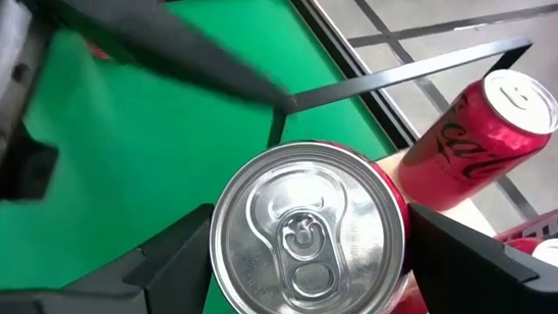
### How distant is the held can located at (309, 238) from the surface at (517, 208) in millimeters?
1663 millimetres

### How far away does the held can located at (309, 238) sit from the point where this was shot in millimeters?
Maybe 85 millimetres.

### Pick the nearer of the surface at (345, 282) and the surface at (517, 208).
The surface at (345, 282) is in front.

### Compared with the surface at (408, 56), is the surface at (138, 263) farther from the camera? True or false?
False

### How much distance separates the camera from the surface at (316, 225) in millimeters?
Its depth is about 86 millimetres.

